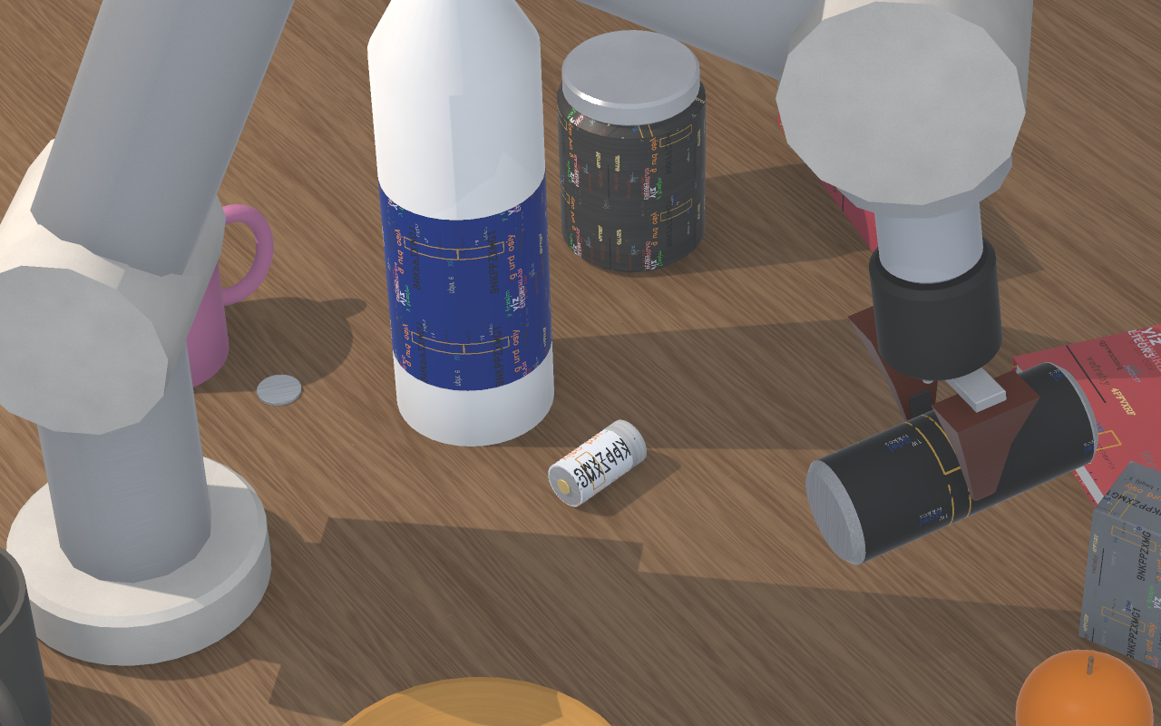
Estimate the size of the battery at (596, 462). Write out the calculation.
True size ≈ 5.6 cm
Endpoints: (555, 492), (639, 433)
Apparent size = √((639 − 555)² + (492 − 433)²) = 103 px
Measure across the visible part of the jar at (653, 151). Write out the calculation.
True size ≈ 8.4 cm
Endpoints: (559, 151), (705, 151)
Apparent size = 705 − 559 = 146 px
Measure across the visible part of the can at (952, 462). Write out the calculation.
True size ≈ 5.2 cm
Endpoints: (930, 411), (975, 513)
Apparent size = √((975 − 930)² + (513 − 411)²) = 111 px
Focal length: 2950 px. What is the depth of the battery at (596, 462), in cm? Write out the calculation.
Distance = focal length × true size ÷ apparent size = 2950 × 5.6 ÷ 103 = 160.4 cm
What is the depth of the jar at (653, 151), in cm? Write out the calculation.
Distance = focal length × true size ÷ apparent size = 2950 × 8.4 ÷ 146 = 169.7 cm
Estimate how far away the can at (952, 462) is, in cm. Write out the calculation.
Distance = focal length × true size ÷ apparent size = 2950 × 5.2 ÷ 111 = 138.2 cm
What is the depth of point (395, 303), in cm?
158.0
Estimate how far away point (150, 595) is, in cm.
148.1
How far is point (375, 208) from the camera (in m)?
1.785
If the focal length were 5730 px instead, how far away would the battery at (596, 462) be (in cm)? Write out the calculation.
Distance = focal length × true size ÷ apparent size = 5730 × 5.6 ÷ 103 = 311.5 cm
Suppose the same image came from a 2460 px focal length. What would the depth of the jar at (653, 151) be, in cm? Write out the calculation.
Distance = focal length × true size ÷ apparent size = 2460 × 8.4 ÷ 146 = 141.5 cm
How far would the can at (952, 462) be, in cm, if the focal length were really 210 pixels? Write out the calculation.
Distance = focal length × true size ÷ apparent size = 210 × 5.2 ÷ 111 = 9.8 cm
